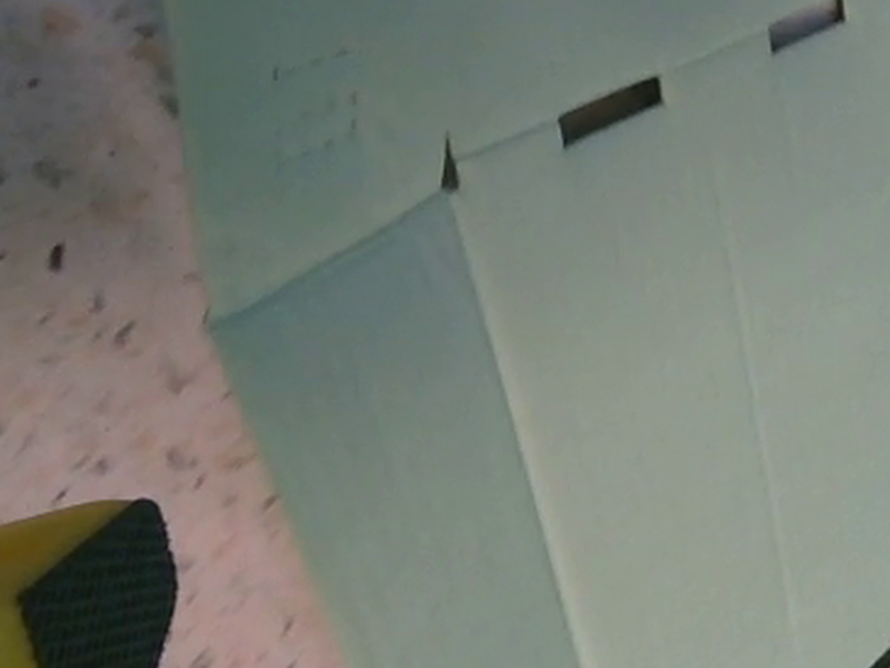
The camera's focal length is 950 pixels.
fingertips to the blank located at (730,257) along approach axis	7.9 centimetres
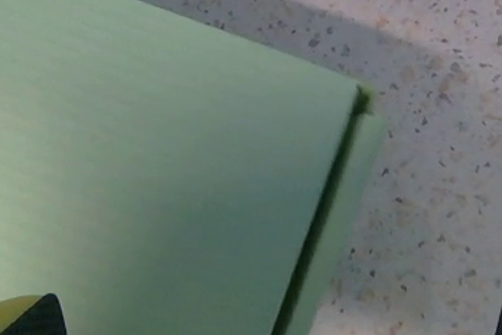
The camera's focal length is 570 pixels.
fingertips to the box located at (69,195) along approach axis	3.7 centimetres
